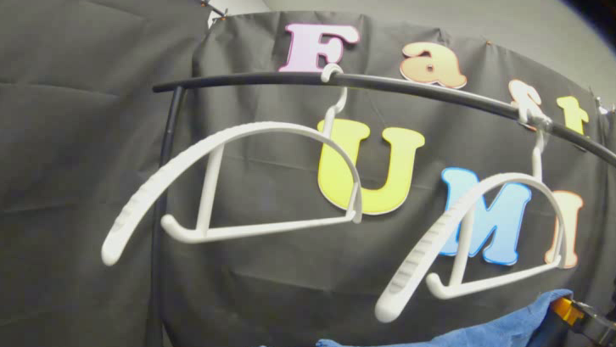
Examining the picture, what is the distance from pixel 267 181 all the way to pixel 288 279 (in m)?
0.354

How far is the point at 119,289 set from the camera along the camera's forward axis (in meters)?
0.682

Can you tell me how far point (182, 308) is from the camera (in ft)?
2.690

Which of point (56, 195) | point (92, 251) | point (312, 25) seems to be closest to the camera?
point (56, 195)

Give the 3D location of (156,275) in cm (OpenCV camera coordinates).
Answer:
(-24.4, 18.1, 35.9)

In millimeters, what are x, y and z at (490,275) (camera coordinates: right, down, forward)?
(622, 333, 690)

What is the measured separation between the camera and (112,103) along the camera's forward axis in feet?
2.303

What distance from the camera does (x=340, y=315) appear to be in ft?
2.357

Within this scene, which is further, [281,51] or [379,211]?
[281,51]

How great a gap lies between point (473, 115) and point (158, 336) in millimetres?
1107

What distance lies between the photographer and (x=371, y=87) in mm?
280

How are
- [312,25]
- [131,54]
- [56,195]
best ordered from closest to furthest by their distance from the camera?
1. [56,195]
2. [131,54]
3. [312,25]

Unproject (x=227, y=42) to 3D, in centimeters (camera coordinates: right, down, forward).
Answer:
(-31.4, -66.8, 102.6)

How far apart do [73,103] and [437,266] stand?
49.31 inches

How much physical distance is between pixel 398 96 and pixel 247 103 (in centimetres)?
52.3

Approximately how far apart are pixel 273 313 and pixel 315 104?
31.60 inches

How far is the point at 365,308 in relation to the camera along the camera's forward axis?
71.2cm

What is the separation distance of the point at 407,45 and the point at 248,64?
62.6cm

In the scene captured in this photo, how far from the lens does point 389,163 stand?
2.713 ft

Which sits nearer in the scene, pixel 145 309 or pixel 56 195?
pixel 56 195

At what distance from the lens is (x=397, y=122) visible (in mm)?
838

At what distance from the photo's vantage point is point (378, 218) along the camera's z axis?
76.1cm
